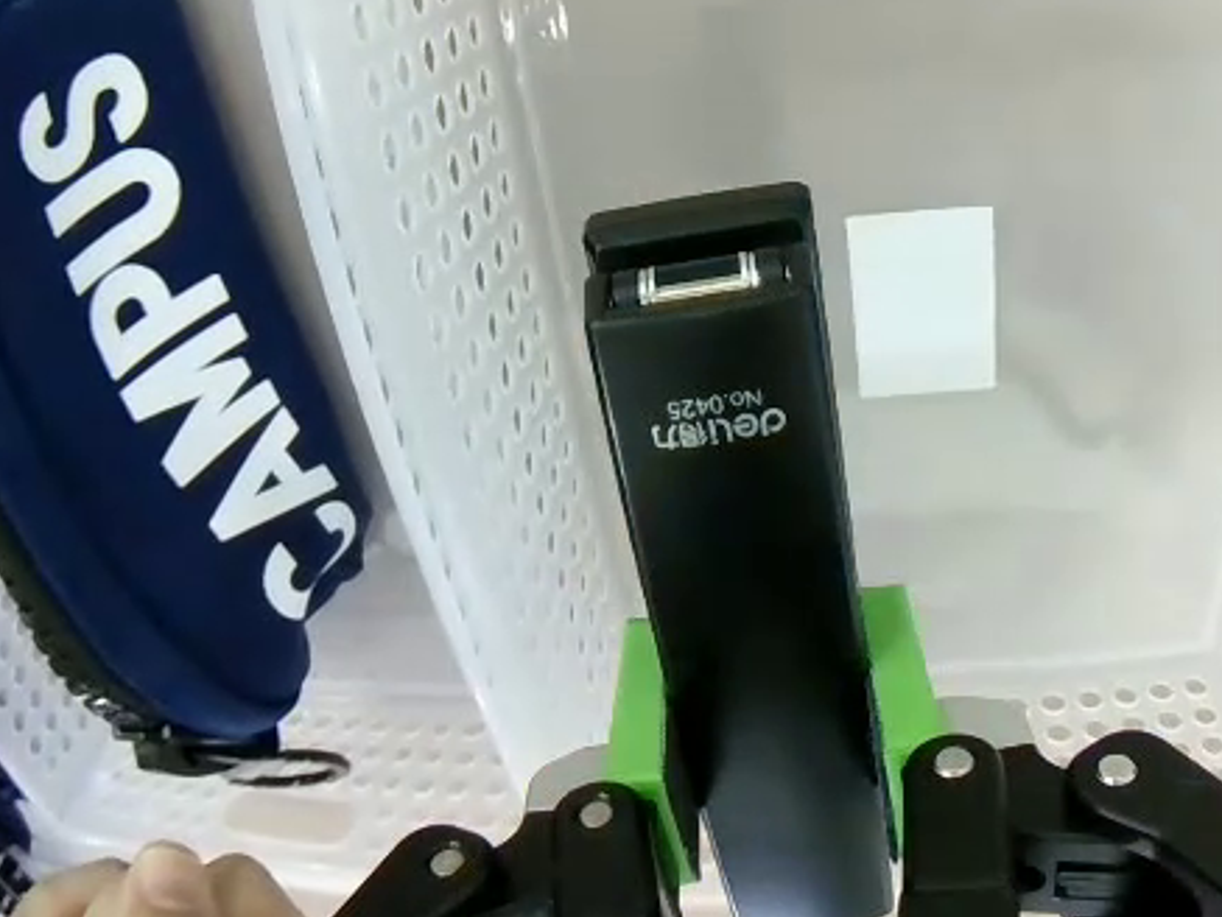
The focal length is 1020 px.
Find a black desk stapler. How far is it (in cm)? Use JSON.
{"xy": [745, 535], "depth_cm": 12.1}
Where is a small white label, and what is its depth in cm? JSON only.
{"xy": [926, 297], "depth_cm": 24.5}
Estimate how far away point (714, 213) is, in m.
0.126
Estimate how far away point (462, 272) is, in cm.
20.1
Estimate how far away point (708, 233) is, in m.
0.124
